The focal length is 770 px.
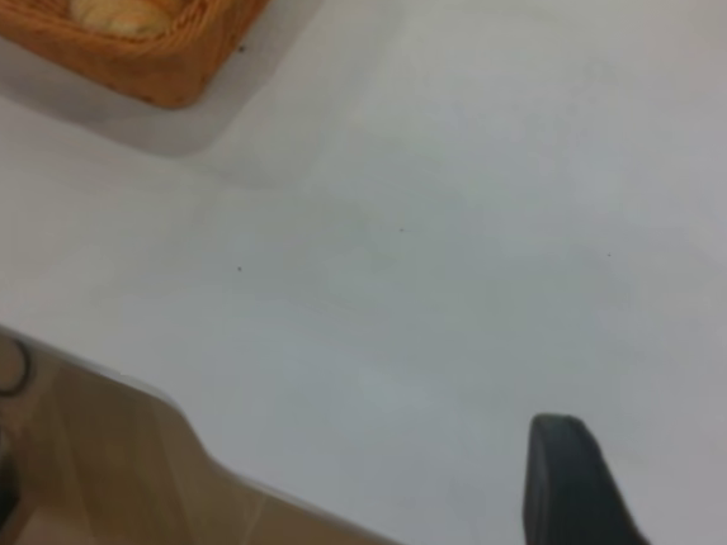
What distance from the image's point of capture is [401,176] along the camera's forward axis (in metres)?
0.504

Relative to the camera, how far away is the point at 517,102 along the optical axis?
1.766ft

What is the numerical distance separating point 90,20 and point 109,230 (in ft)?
0.395

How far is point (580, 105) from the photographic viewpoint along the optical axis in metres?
0.541

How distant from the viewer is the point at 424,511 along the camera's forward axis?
1.343ft

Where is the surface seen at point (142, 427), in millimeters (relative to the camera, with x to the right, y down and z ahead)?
(-372, 262, 1301)

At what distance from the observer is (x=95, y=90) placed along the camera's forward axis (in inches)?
20.33

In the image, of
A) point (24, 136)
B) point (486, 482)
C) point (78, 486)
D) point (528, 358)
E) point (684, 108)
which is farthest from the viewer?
point (78, 486)

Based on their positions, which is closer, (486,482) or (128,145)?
(486,482)

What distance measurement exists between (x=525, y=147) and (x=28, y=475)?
1.090 metres

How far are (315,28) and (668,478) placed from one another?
0.374m

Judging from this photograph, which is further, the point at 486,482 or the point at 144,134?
the point at 144,134

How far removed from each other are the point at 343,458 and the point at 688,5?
43.2 centimetres

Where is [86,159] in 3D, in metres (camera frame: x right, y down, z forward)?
(-0.176, -0.072, 0.493)

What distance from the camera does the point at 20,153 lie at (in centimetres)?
49.1

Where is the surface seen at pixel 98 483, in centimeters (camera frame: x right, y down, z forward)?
(-43.8, 34.9, 127.8)

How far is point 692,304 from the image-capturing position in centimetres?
47.7

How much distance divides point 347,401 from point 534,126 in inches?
9.23

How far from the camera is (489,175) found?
50.9 centimetres

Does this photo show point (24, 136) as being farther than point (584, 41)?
No

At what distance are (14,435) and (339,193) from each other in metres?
1.045

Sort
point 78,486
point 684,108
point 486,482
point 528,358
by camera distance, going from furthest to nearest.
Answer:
1. point 78,486
2. point 684,108
3. point 528,358
4. point 486,482

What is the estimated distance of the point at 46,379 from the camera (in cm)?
134.4
